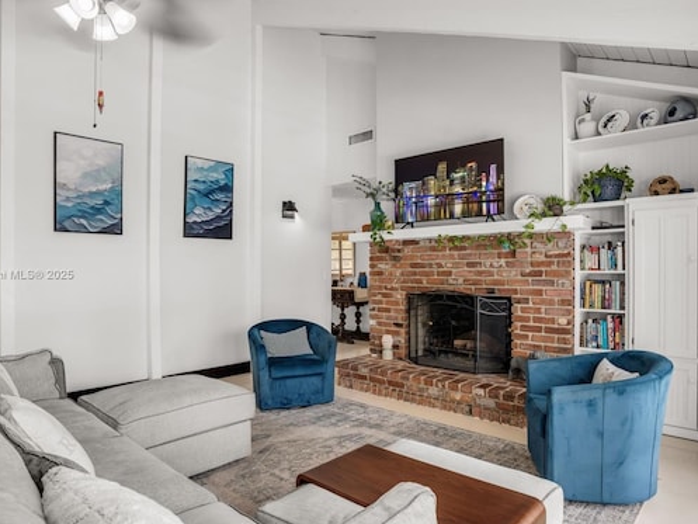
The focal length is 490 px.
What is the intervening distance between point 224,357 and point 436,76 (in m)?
3.72

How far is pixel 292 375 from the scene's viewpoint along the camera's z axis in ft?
13.2

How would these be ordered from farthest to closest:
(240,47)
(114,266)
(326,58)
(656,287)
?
(326,58)
(240,47)
(114,266)
(656,287)

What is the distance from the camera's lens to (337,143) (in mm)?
6443

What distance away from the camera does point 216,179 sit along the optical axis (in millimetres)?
5270

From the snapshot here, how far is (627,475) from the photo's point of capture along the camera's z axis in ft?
8.05

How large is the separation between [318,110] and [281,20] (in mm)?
1593

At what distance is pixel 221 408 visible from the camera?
2798mm

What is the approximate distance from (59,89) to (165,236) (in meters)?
1.55

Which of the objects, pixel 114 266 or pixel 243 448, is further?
pixel 114 266

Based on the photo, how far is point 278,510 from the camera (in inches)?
60.2

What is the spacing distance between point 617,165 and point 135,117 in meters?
4.35

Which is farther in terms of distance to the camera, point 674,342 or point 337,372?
point 337,372

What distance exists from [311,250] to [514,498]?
4929 mm

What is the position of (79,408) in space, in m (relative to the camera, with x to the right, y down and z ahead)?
(-1.43, 0.78, 2.54)

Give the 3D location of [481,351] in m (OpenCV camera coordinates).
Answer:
(1.22, 0.84, 4.50)

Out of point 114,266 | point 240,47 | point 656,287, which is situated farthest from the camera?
point 240,47

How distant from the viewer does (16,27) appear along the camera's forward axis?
3.98 meters

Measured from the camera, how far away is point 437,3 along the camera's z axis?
11.8ft

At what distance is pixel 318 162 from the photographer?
6.44m

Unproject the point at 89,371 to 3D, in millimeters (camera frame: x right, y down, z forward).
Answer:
(-2357, 995, 4349)

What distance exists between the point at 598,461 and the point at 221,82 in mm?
4885

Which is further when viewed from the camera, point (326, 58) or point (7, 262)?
point (326, 58)
